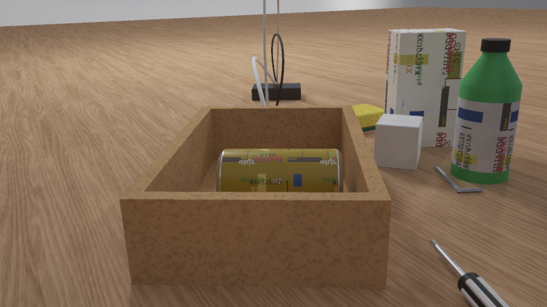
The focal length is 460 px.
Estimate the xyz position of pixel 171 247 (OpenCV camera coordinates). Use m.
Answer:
(-0.078, 0.073, 0.357)

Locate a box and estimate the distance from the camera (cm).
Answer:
(425,79), 64.3 cm

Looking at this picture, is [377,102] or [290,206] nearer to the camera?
[290,206]

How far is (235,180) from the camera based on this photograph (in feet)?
1.455

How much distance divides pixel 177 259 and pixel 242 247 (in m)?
0.052

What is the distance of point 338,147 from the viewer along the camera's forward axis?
0.621 m

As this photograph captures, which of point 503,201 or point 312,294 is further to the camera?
point 503,201

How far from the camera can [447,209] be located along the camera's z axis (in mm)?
485

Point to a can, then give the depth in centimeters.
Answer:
[280, 170], 44.3 centimeters

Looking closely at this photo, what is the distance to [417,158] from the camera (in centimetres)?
59.3

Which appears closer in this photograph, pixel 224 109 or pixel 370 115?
pixel 224 109

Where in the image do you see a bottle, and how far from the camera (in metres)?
[486, 117], 0.519 metres

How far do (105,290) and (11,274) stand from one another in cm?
9.2

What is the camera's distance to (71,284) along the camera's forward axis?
0.373 m

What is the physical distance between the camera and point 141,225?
0.352m

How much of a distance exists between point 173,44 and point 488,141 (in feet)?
6.182

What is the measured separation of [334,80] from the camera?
1213 millimetres

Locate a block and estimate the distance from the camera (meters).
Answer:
(398,141), 0.586 meters

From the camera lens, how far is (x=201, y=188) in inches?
21.44

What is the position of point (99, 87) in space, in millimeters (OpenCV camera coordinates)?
(-448, -170, 1193)

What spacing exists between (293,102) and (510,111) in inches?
20.35
